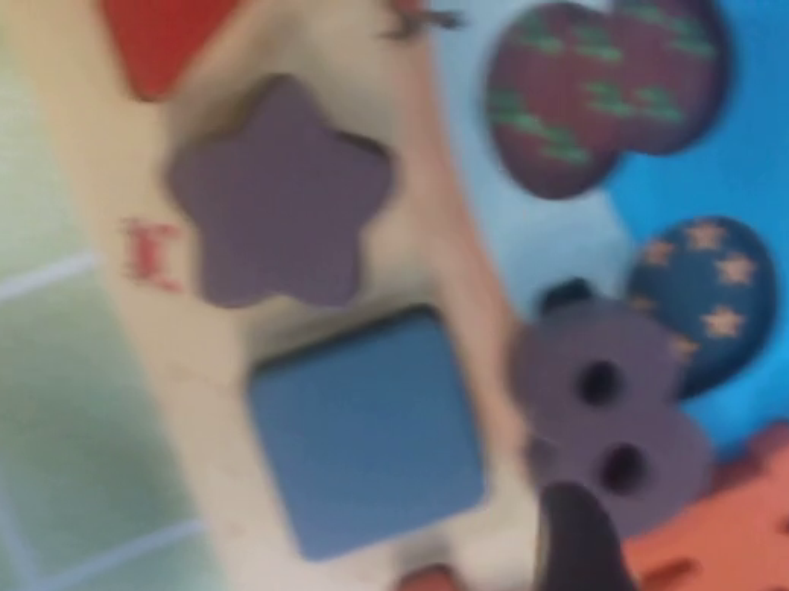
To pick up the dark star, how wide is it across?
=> Approximately 31 mm.
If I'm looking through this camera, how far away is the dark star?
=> Approximately 134 mm.
